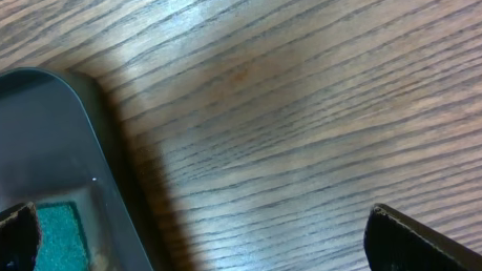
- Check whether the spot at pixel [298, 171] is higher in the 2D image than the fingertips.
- Yes.
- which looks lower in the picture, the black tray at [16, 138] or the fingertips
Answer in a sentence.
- The fingertips are lower in the picture.
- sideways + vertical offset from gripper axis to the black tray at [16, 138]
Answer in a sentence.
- Move 10.8 cm left and 3.3 cm down.
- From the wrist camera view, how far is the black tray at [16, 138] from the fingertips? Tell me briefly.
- 14.9 cm from the fingertips.
